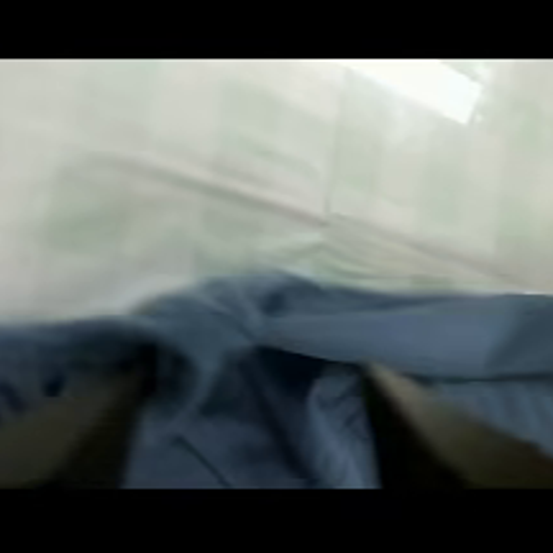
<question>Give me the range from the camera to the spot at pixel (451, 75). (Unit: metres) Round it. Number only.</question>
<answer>0.45</answer>
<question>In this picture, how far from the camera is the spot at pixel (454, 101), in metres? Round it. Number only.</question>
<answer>0.45</answer>
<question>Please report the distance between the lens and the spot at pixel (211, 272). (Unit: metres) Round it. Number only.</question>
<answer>0.34</answer>
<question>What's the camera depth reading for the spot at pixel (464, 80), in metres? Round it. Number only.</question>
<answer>0.45</answer>
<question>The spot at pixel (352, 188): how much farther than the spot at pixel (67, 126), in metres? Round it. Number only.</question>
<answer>0.09</answer>
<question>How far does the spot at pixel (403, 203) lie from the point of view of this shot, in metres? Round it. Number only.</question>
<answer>0.42</answer>
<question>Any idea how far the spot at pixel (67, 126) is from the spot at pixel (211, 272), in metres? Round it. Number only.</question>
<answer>0.10</answer>
